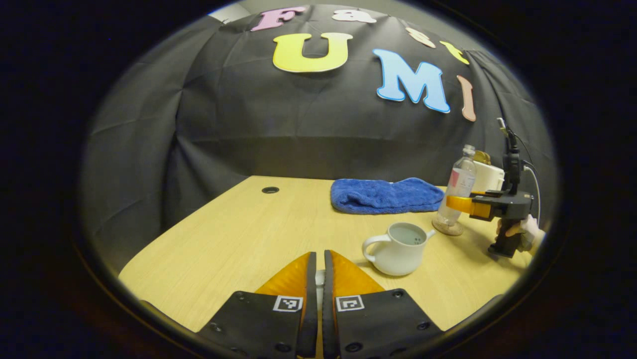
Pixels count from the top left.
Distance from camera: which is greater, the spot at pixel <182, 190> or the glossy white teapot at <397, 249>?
spot at pixel <182, 190>
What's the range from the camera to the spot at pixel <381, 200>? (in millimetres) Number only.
407
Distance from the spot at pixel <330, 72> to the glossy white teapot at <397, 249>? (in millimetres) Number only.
677
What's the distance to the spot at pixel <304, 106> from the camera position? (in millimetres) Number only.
540
